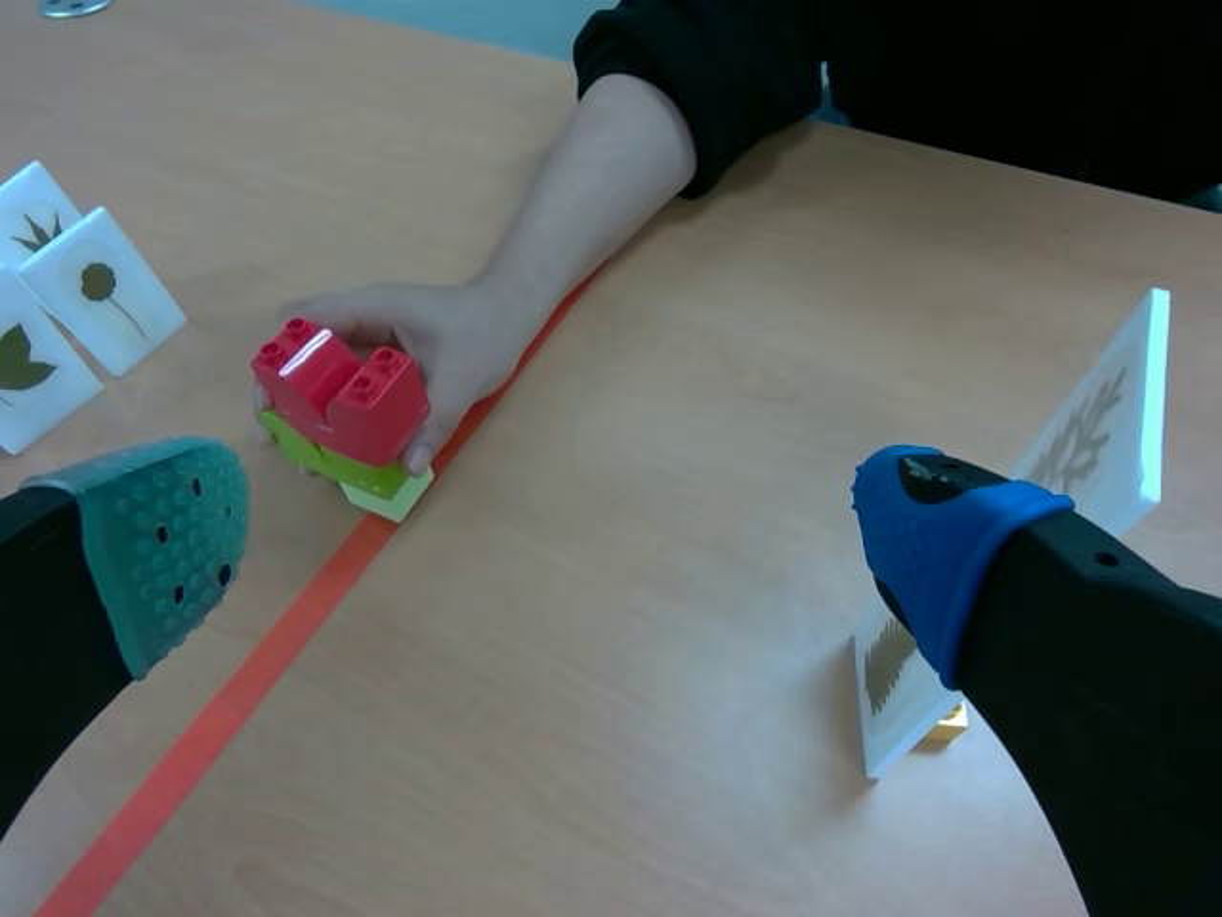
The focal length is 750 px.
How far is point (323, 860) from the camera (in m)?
0.295
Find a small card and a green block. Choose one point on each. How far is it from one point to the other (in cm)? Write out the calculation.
Small card: pixel (90, 277), depth: about 41.0 cm
Green block: pixel (396, 507), depth: about 37.6 cm
Difference in the image plane: about 22.1 cm
Depth difference = 41.0 - 37.6 = 3.4 cm
Distance = sqrt(difference in the image plane^2 + depth difference^2) = sqrt(22.1^2 + 3.4^2) = 22.4 cm
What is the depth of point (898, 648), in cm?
28.5
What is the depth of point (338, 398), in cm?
31.1
